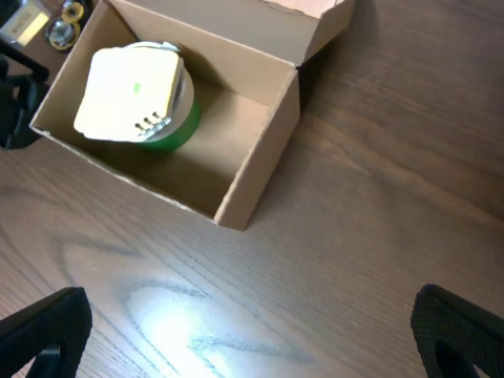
the box near 246,40 horizontal offset from tool tip - left 4mm
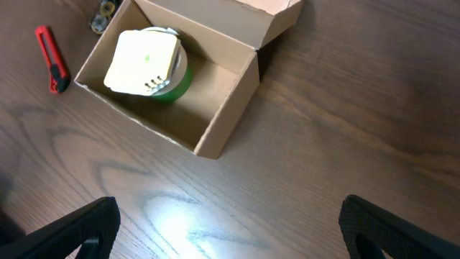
the red box cutter near 60,76 horizontal offset from tool tip - left 297mm
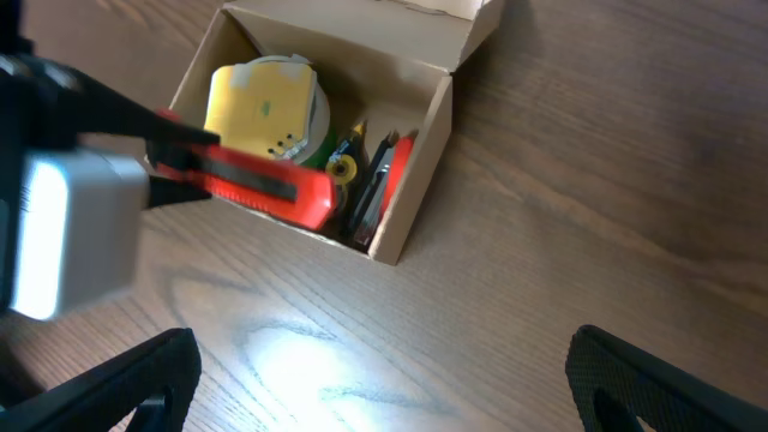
the box near 385,47 horizontal offset from tool tip - right 2mm
